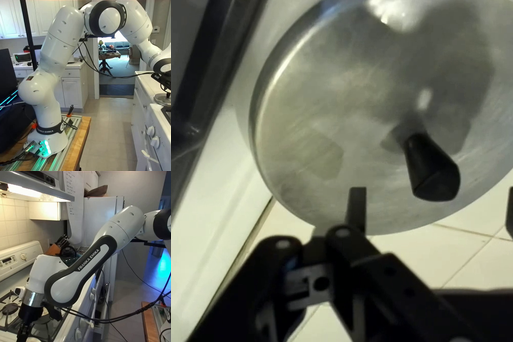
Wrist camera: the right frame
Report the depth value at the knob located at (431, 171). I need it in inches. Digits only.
6.5

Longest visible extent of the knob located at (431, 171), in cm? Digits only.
3.5

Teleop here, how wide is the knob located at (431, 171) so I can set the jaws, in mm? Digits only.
22

